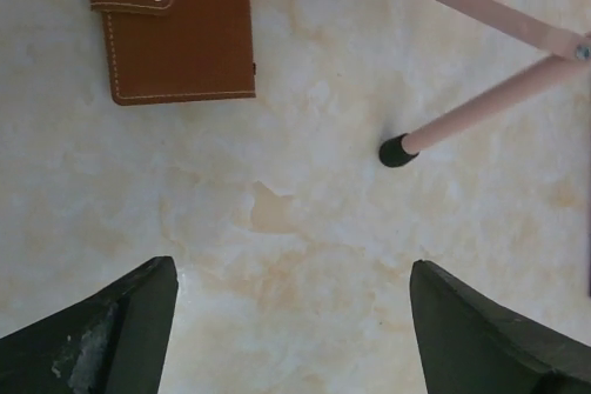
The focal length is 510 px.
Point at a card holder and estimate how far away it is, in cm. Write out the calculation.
Location: (178, 12)
Opposite edges: (103, 15), (249, 6)
Apparent size = sqrt((249 - 103)**2 + (15 - 6)**2) = 146 px
True size ~ 7.6 cm
Distance = focal length * true size / apparent size = 510 * 7.6 / 146 = 26.5 cm
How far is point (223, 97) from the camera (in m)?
0.27
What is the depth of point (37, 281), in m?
0.25
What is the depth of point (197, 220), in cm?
28.6
